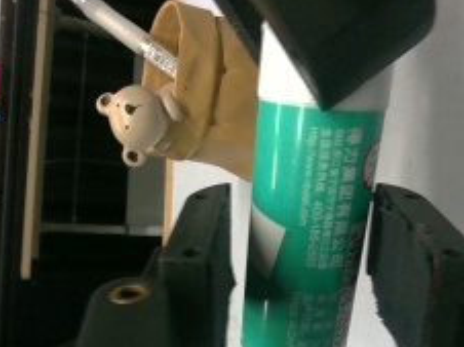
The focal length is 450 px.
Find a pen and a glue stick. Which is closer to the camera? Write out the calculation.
Pen: at (134, 37), depth ≈ 23.6 cm
Glue stick: at (317, 146), depth ≈ 7.5 cm
Comparison: 7.5 < 23.6
Answer: glue stick
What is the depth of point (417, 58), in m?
0.175
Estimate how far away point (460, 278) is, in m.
0.071
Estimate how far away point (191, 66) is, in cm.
19.8
